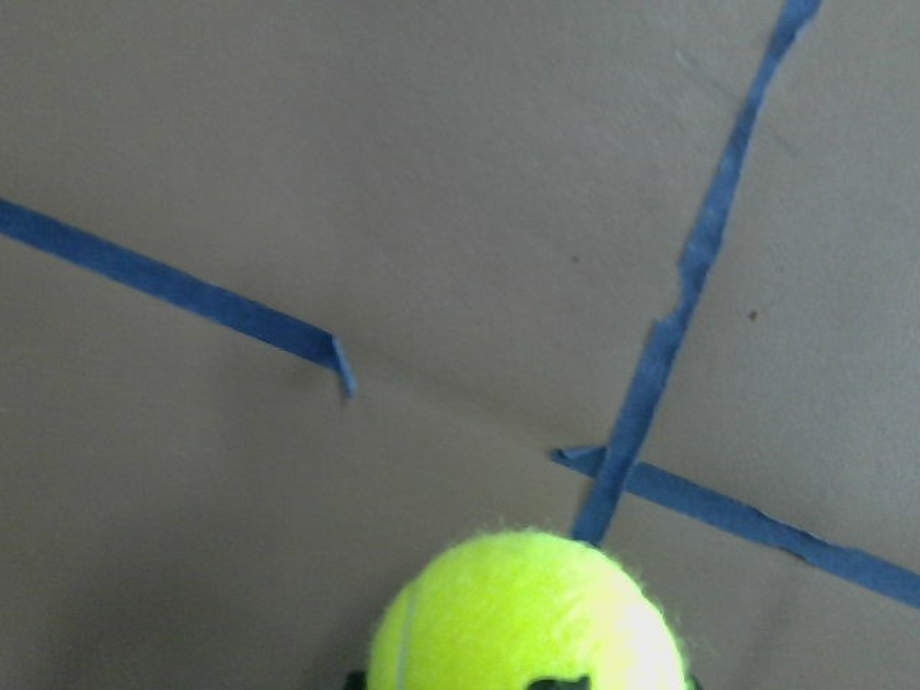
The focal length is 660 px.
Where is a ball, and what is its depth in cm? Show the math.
Position in the image: (515, 610)
Edges: (387, 610), (659, 610)
Span in the image = 659 - 387 = 272 px
Actual span ~ 6.3 cm
Distance from the camera = focal length * actual span / span in the image = 660 * 6.3 / 272 = 15.3 cm
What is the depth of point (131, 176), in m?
0.19
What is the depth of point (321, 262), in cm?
19.5
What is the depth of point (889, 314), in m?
0.20
